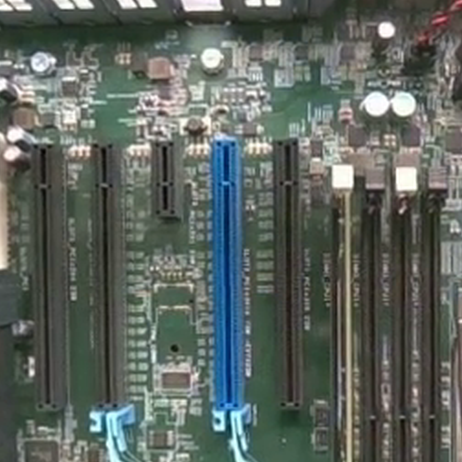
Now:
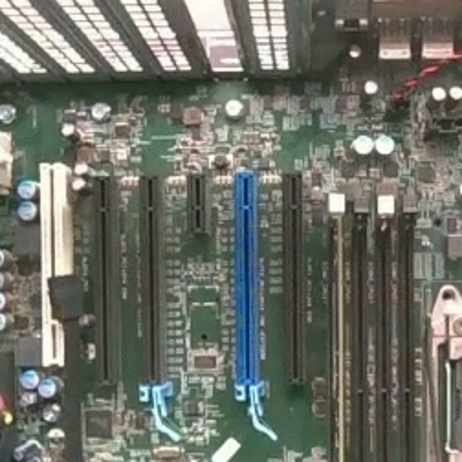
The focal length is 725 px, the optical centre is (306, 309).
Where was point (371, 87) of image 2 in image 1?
[386, 29]
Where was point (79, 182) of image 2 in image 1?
[13, 151]
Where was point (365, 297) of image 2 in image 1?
[379, 299]
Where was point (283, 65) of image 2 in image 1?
[274, 1]
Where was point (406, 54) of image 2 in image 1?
out of view
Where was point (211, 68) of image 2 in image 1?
[183, 7]
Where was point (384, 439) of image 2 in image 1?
out of view
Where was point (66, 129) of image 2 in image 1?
out of view
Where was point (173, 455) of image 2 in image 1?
out of view
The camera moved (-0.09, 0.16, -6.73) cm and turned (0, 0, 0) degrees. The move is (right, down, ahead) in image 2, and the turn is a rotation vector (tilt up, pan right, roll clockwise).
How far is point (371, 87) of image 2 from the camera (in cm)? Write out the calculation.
Same point in image 1: (386, 29)
Lens distortion: small
With the camera's turn undone = (386, 29) rotated by (0, 0, 0) degrees = (386, 29)
Disparity in y = 29 - 87 = -58 px
Pixels from centre = 29 - 309 = -280 px
Depth = (focal length × move down - pixels from centre × move ahead) / disparity = (725 × 0.16 - (-280) × (-6.73)) / (-58) = (116 - 1884.4) / (-58) = -1768.4 / (-58) = 30.5 cm
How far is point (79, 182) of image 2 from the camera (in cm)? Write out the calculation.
Same point in image 1: (13, 151)
Lens distortion: small
With the camera's turn undone = (13, 151) rotated by (0, 0, 0) degrees = (13, 151)
Disparity in x = 13 - 79 = -66 px
Pixels from centre = 13 - 306 = -293 px
Depth = (focal length × move right - pixels from centre × move ahead) / disparity = (725 × (-0.09) - (-293) × (-6.73)) / (-66) = (-65.25 - 1971.89) / (-66) = -2037.14 / (-66) = 30.9 cm
